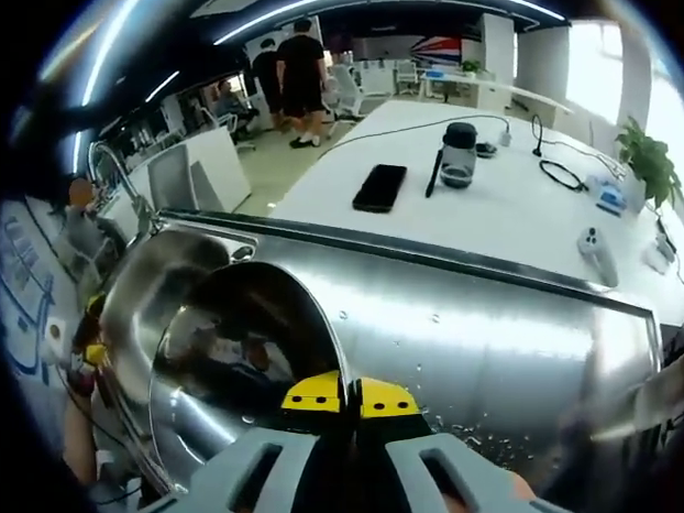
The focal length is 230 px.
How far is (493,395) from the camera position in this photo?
0.149 m

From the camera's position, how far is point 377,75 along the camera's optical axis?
3.684 m

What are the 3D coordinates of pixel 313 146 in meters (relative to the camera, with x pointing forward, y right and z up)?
(2.642, -0.358, 1.352)

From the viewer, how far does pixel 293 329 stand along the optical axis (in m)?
0.160

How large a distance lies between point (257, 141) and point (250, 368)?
399.3cm

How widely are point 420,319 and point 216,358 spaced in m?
0.199

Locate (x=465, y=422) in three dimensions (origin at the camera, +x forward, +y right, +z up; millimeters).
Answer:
(141, 104, -143)

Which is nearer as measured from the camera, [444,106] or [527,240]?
[527,240]

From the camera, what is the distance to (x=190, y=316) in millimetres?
177

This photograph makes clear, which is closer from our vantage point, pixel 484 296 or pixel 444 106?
pixel 484 296

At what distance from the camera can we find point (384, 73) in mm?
3611

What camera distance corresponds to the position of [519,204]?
0.367 metres

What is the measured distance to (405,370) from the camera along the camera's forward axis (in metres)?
0.188

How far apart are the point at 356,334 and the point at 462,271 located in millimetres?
142

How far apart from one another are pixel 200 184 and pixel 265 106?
2724mm

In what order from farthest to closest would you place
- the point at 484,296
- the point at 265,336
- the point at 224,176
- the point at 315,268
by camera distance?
the point at 224,176, the point at 315,268, the point at 484,296, the point at 265,336

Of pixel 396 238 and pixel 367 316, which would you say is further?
pixel 396 238

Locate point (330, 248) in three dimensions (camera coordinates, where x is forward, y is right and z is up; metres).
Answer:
(0.306, -0.015, 0.011)

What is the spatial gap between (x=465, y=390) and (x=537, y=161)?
0.722 metres

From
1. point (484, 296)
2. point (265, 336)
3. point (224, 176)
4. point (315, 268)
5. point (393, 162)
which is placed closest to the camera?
point (265, 336)

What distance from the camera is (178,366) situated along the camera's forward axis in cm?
15.6

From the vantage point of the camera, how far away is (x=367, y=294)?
0.250 metres

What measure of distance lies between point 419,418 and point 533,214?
1.549 feet
